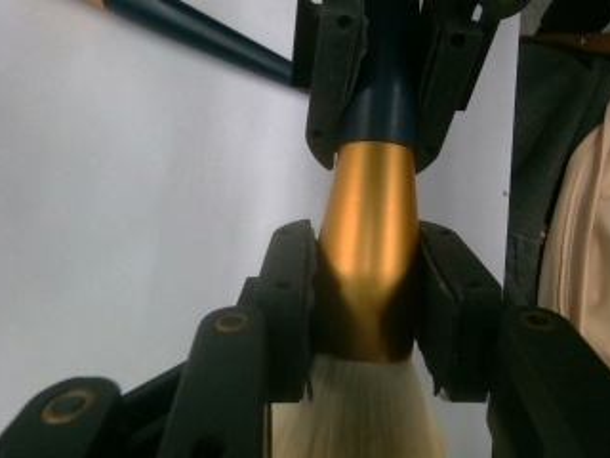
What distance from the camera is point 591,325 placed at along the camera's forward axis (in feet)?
0.770

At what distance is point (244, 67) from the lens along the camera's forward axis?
186mm

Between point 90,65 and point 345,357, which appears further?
point 90,65

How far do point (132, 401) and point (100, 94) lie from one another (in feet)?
0.500

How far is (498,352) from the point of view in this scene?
0.067 meters

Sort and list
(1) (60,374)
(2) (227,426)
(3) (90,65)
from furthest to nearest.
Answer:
(3) (90,65) → (1) (60,374) → (2) (227,426)

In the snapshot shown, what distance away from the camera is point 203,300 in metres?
0.168

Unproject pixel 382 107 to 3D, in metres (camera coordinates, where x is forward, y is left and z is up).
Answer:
(0.080, -0.015, 0.024)

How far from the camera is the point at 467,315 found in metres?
0.067

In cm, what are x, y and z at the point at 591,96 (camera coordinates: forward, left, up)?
(27.9, -20.1, 9.3)

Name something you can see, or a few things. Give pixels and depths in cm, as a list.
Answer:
- dark blue handle (382,94): 8.0 cm

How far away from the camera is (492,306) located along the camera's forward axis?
6.7 centimetres

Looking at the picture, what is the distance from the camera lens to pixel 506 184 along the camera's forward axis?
0.194 m

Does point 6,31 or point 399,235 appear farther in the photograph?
point 6,31

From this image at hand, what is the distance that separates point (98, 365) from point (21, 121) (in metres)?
0.103

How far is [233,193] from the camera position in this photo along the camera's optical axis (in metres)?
0.177

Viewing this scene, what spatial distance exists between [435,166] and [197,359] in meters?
0.159
